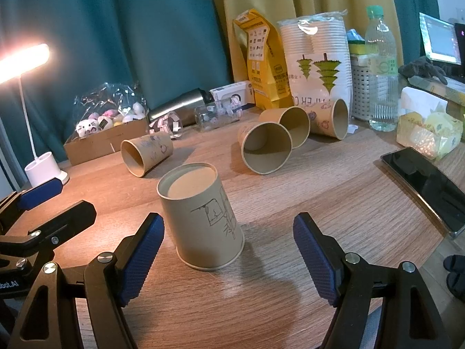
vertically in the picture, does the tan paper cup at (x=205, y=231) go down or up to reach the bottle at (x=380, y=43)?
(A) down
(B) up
B
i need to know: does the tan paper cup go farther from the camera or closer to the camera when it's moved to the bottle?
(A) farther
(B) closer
A
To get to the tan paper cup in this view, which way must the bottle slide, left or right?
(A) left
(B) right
A
